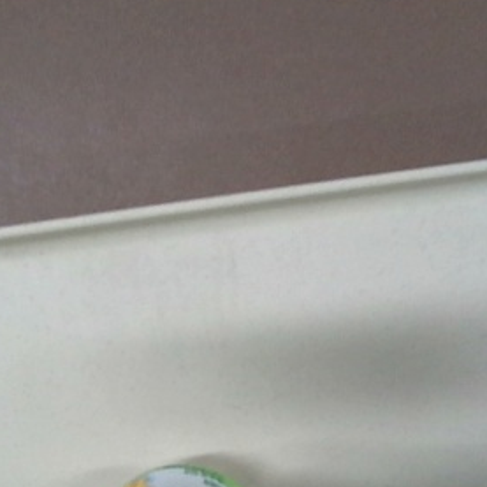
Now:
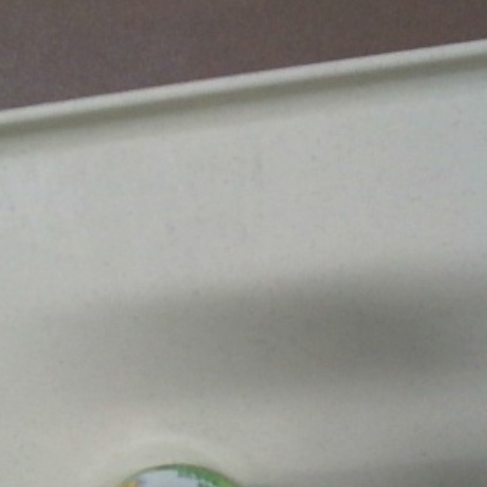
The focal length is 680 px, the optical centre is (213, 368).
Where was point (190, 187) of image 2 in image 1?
[177, 282]
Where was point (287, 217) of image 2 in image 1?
[257, 307]
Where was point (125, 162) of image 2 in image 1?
[124, 262]
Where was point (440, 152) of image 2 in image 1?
[382, 255]
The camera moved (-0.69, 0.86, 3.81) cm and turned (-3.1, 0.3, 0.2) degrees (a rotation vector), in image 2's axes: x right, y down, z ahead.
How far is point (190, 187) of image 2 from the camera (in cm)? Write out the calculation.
Match in image 1: (177, 282)
Lens distortion: small
Corrected for the turn = (177, 282) rotated by (3.1, -0.3, -0.2) degrees = (173, 244)
Disparity in y = 244 - 187 = 57 px
Pixels from centre = 244 - 368 = -124 px
Depth = (focal length * move down - pixels from centre * move ahead) / disparity = (680 * 0.86 - (-124) * 3.81) / 57 = (584.8 - (-472.44)) / 57 = 1057.24 / 57 = 18.5 cm
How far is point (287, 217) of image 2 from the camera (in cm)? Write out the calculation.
Match in image 1: (257, 307)
Lens distortion: small
Corrected for the turn = (257, 307) rotated by (3.1, -0.3, -0.2) degrees = (253, 270)
Disparity in y = 270 - 217 = 53 px
Pixels from centre = 270 - 368 = -98 px
Depth = (focal length * move down - pixels from centre * move ahead) / disparity = (680 * 0.86 - (-98) * 3.81) / 53 = (584.8 - (-373.38)) / 53 = 958.18 / 53 = 18.1 cm
